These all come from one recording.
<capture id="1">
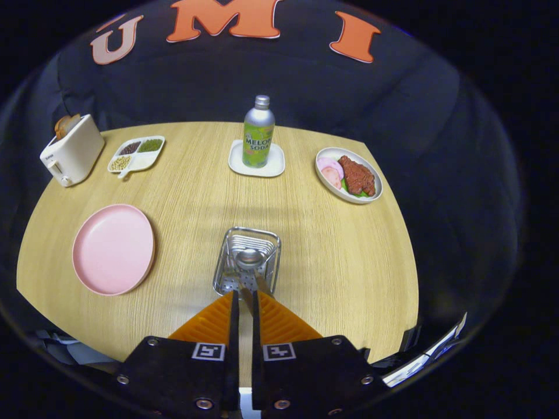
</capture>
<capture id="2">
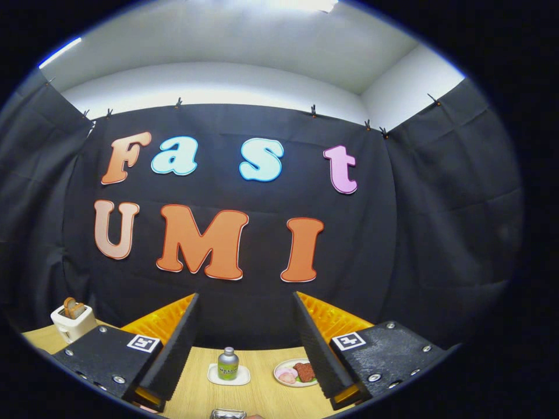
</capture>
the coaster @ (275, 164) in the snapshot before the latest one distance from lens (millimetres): 462
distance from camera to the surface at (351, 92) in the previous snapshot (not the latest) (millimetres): 497
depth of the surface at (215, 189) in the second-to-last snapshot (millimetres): 397
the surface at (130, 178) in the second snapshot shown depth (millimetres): 656
